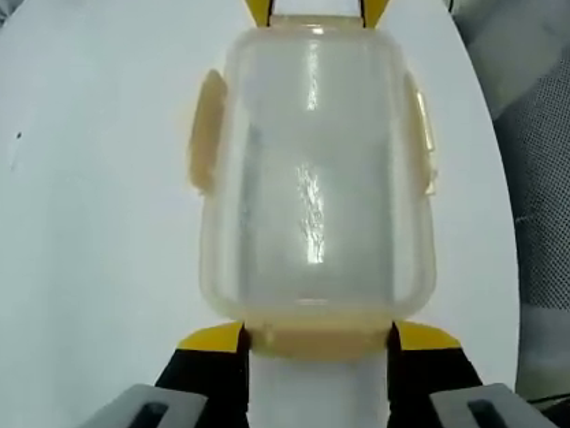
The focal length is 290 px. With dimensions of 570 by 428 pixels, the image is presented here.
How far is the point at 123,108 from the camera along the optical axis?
25.9cm

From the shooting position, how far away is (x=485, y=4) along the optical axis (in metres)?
0.23

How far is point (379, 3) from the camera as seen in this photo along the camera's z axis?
137 mm

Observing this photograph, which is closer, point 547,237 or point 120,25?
point 547,237

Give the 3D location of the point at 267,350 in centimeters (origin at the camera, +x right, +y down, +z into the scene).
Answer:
(-0.9, 5.8, 11.3)

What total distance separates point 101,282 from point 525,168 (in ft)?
1.39

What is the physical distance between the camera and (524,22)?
0.19m

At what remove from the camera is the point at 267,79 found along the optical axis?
0.18 metres

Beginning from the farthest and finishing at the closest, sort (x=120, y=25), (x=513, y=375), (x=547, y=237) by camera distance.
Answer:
1. (x=120, y=25)
2. (x=547, y=237)
3. (x=513, y=375)

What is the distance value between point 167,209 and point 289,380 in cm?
16.1

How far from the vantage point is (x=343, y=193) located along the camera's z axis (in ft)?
0.55

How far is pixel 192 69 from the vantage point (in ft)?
0.86

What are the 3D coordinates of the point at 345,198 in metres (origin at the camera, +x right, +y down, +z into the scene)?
(0.035, -0.009, 0.167)

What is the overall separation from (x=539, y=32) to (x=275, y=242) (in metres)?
0.35

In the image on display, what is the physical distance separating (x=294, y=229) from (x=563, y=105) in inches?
11.12

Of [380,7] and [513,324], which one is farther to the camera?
[513,324]

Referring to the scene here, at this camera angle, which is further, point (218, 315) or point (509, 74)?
point (509, 74)

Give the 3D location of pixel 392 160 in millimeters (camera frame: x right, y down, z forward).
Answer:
(67, -33, 170)

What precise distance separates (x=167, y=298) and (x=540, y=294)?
32.2 centimetres

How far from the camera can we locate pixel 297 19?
6.17 inches

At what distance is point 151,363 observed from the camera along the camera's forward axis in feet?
0.65

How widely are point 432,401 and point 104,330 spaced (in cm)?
25.4

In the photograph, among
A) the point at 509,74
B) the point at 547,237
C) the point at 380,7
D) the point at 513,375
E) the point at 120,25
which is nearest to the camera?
the point at 380,7
